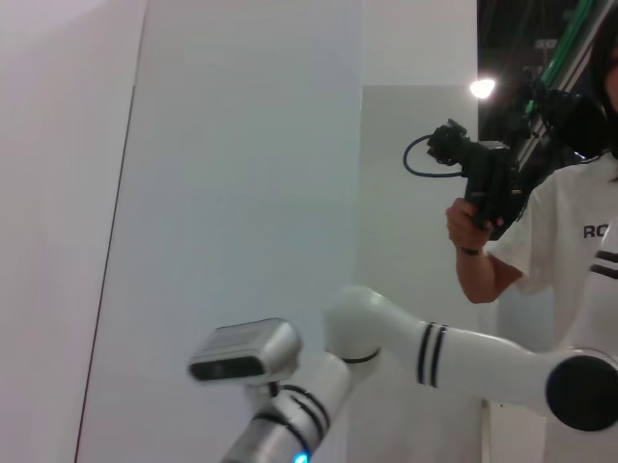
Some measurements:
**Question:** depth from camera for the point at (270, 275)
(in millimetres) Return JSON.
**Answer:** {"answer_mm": 937}

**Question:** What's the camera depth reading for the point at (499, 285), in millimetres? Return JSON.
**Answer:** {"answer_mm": 1159}

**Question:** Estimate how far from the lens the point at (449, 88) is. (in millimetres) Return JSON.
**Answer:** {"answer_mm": 2050}

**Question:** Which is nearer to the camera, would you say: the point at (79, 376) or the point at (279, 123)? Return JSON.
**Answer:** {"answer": "point at (79, 376)"}

